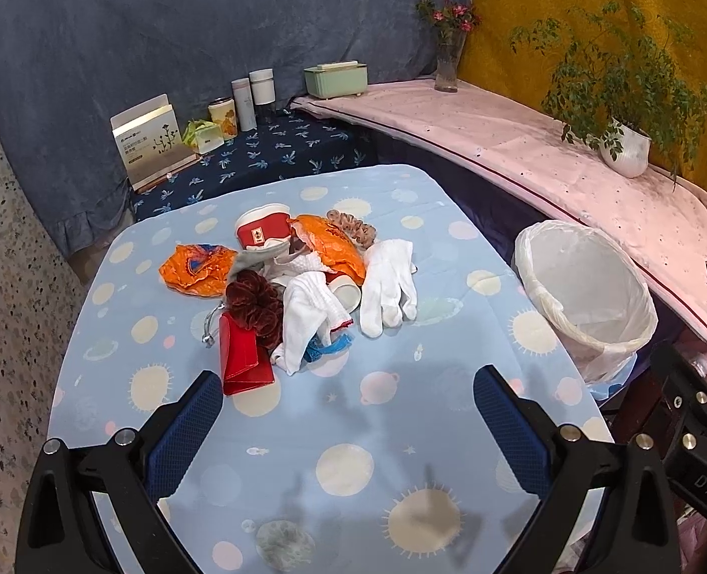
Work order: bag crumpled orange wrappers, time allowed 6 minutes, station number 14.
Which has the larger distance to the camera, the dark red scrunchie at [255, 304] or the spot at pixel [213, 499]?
dark red scrunchie at [255, 304]
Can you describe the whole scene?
A light blue table with a pattern of pale dots and suns holds a jumbled pile of small items, including crumpled orange wrappers, scrunchies, white gloves and something red. A bin with a white liner stands to the right, and two black gripper arms reach in from the bottom. Behind the table are a dark patterned surface with containers on it and a pink-covered ledge with plants.
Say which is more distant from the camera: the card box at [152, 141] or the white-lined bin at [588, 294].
card box
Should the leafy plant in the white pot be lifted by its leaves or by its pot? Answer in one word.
Pot
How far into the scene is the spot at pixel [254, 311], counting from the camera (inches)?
11.6
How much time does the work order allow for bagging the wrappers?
The work order allows 6 minutes.
